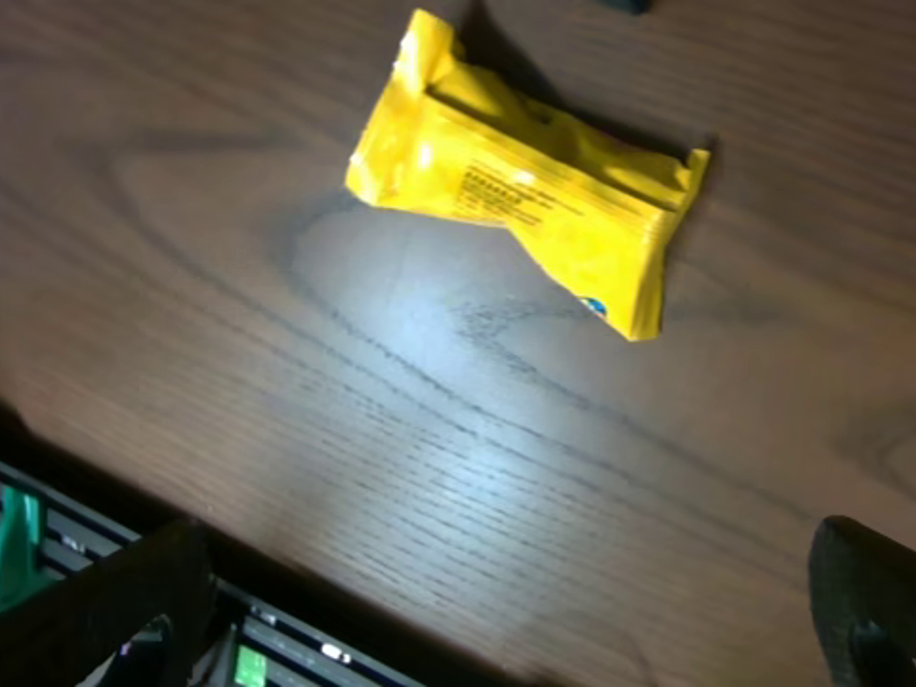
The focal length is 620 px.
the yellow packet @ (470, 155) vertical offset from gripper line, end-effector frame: up 44 mm
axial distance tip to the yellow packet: 125 mm
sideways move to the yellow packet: left 10 mm
